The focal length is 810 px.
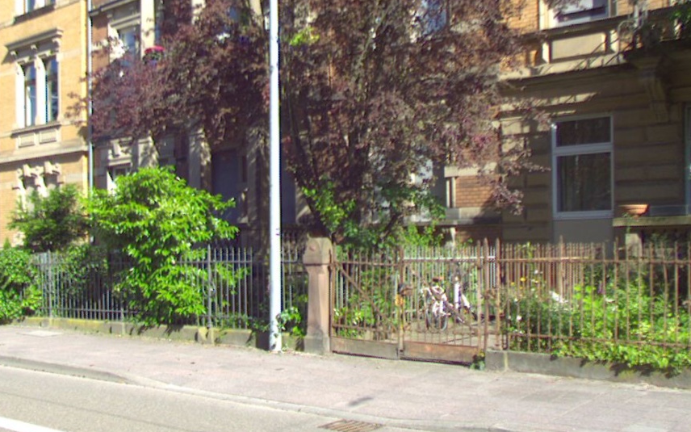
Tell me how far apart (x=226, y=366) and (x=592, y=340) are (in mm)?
4286

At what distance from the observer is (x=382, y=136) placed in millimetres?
10559

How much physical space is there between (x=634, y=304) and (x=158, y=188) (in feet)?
23.1

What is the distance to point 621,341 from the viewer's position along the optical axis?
355 inches

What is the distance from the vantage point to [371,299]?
10.7 m

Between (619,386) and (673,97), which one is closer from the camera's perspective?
(619,386)

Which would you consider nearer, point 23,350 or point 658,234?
point 23,350

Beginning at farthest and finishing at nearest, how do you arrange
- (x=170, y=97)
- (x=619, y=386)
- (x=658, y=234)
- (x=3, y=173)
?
(x=3, y=173)
(x=170, y=97)
(x=658, y=234)
(x=619, y=386)

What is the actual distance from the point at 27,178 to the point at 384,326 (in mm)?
18208

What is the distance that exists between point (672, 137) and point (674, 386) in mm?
7102

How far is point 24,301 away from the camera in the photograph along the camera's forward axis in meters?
14.7

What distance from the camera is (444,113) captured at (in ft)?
39.4

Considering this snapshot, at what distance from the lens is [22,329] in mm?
14106

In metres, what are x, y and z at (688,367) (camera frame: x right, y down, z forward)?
(3.32, 1.46, 8.52)

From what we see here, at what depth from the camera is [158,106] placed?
44.4ft

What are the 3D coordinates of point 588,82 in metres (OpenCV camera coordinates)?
(4.23, -2.29, 15.38)

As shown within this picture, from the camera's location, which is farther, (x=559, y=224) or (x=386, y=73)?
(x=559, y=224)

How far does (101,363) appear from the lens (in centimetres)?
1021

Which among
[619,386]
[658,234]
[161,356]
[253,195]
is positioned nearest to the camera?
[619,386]

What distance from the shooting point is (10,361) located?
1096 cm

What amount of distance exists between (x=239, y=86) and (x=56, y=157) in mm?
11303

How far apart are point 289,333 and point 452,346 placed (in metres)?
2.43

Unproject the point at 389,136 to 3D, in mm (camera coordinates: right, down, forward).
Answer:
(605, -1140, 12276)
